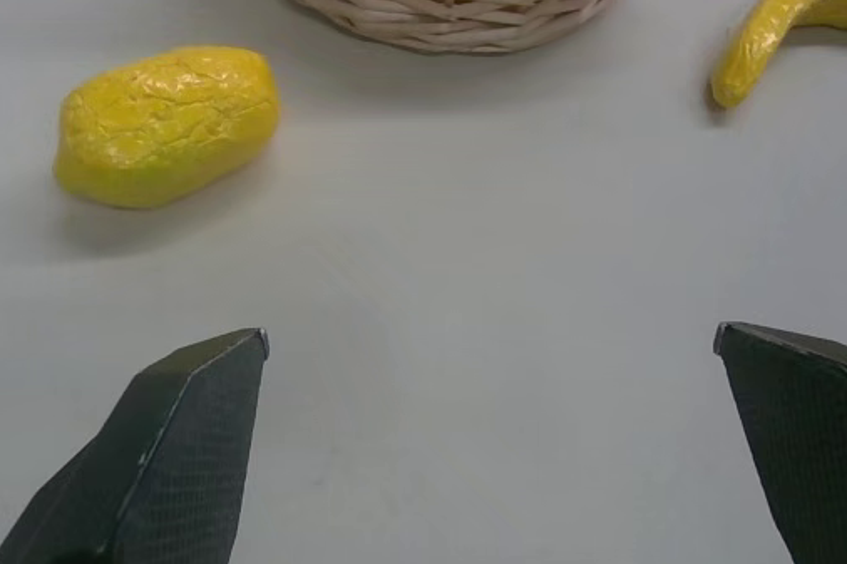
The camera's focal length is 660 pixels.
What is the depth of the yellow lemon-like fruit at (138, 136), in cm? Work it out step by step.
Physical size ≈ 7.5 cm
Edges: (55, 164), (274, 91)
Size in pixels = √((274 − 55)² + (164 − 91)²) = 231 px
Distance from the camera = focal length × physical size / size in pixels = 660 × 7.5 / 231 = 21.4 cm
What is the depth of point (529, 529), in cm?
18.2
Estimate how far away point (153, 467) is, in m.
0.062
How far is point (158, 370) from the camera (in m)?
0.077
